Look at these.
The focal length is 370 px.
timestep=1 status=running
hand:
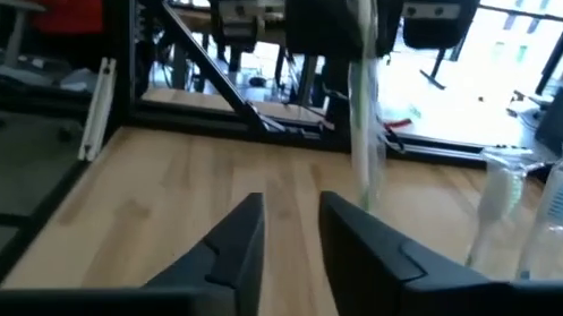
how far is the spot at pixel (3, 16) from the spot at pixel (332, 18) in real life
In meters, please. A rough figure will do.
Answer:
2.1 metres
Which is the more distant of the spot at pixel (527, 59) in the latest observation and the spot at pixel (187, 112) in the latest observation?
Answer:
the spot at pixel (527, 59) in the latest observation
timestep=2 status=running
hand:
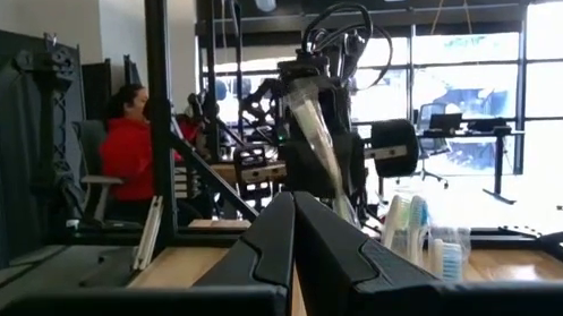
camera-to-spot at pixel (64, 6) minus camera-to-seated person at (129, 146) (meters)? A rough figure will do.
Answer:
1.2 metres
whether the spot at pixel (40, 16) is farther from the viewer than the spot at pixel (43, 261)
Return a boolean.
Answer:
true
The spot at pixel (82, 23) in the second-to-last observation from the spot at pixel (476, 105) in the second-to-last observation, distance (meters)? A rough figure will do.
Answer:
3.5 metres
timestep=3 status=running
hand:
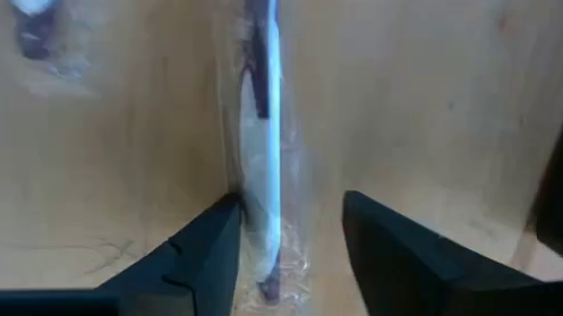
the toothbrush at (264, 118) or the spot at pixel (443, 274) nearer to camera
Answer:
the spot at pixel (443, 274)
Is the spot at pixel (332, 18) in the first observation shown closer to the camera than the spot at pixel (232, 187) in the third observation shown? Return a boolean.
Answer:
false
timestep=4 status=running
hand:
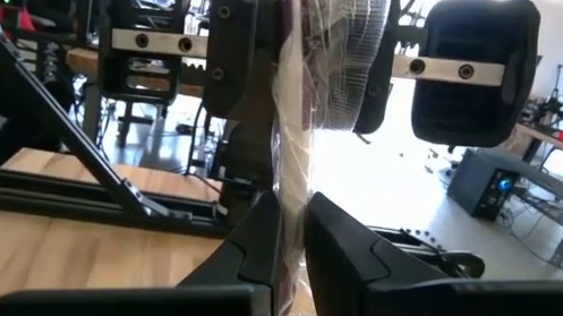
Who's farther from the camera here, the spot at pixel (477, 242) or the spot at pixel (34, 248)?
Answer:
the spot at pixel (477, 242)
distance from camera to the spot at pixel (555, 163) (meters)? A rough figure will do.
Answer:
3.3 metres
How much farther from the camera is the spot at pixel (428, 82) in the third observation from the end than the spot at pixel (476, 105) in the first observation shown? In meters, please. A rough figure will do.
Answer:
0.7 metres
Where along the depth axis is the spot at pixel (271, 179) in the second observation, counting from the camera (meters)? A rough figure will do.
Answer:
0.4 metres
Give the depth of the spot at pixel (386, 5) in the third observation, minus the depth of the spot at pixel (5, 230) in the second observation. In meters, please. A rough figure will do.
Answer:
-2.6 metres
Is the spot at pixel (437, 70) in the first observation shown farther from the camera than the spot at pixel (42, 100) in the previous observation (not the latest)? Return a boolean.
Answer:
true
